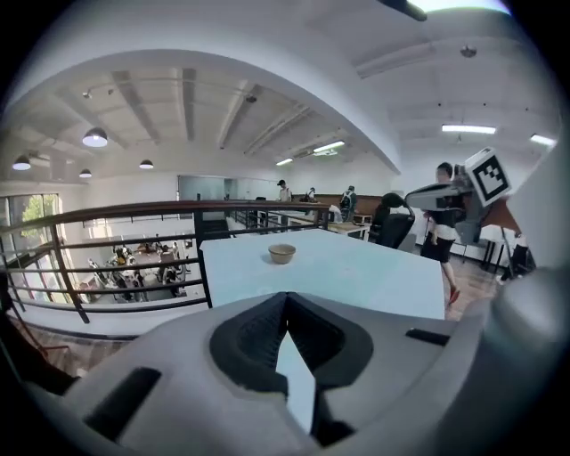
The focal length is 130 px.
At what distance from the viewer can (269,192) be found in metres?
6.481

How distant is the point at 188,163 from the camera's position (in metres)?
4.655

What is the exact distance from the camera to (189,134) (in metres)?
4.037

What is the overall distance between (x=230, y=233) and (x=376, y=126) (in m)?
2.956

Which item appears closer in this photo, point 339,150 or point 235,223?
point 339,150

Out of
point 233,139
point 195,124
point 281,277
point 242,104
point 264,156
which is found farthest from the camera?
point 264,156

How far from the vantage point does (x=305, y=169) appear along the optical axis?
6.191 metres

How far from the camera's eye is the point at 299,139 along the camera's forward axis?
179.90 inches

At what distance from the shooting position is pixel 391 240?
3.137ft

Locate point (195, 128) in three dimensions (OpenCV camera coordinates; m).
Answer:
(-3.314, -3.657, 3.805)

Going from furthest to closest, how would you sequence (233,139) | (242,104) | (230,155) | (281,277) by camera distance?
1. (230,155)
2. (233,139)
3. (242,104)
4. (281,277)

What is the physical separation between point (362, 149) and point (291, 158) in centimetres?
291.4

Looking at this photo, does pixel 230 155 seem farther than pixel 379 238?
Yes

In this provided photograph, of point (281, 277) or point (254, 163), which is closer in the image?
point (281, 277)

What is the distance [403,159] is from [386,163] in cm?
122.0

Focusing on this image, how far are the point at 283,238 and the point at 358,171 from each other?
190.38 inches

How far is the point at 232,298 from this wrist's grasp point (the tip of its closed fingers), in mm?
289

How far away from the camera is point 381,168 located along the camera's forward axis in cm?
367.8

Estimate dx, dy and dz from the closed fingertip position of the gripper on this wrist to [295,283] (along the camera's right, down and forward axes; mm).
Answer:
(26, 130, 300)

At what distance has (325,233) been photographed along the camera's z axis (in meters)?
1.111

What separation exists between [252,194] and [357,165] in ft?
15.230

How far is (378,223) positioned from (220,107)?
6.077m

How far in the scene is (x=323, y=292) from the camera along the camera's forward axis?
364 mm

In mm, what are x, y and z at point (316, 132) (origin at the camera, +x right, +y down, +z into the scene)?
(1069, -3151, 3884)

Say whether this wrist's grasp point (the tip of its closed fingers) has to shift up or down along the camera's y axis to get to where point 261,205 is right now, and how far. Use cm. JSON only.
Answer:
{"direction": "up", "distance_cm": 22.0}

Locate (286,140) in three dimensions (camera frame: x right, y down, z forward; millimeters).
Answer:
(71, -3399, 4755)

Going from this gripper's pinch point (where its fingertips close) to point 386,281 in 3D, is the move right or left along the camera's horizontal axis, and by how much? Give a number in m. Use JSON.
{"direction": "right", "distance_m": 0.361}
